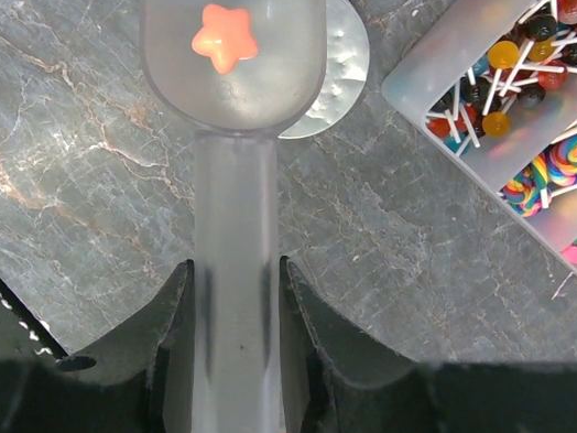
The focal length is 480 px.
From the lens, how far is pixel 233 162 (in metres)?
0.140

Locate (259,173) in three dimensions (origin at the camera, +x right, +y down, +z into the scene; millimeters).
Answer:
(-9, -13, 141)

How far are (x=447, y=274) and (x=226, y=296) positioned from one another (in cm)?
28.0

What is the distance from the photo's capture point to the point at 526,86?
0.909 ft

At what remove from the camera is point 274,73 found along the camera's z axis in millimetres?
139

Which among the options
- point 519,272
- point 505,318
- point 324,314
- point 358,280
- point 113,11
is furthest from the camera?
point 505,318

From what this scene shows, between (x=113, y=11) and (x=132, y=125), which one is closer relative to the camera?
(x=113, y=11)

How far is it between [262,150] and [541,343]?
402 mm

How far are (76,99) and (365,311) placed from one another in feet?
0.843

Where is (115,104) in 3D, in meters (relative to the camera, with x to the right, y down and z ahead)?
(-0.097, -0.063, 0.258)

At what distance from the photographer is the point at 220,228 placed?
0.137m

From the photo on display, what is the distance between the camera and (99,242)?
300mm

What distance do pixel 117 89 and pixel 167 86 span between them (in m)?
0.134

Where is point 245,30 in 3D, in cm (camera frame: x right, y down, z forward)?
(-1.3, -5.3, 13.6)

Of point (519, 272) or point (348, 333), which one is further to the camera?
point (519, 272)

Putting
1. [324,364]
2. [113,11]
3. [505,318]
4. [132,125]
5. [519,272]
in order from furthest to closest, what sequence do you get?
[505,318]
[519,272]
[132,125]
[113,11]
[324,364]

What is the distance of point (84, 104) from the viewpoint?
0.835 ft

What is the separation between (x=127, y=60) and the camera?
0.814ft

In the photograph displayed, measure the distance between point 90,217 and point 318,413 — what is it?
25.8 centimetres

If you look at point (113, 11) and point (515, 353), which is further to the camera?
point (515, 353)

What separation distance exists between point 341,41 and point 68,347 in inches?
11.09

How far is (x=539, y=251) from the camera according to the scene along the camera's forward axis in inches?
15.10

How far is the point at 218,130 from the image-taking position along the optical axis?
0.139 metres
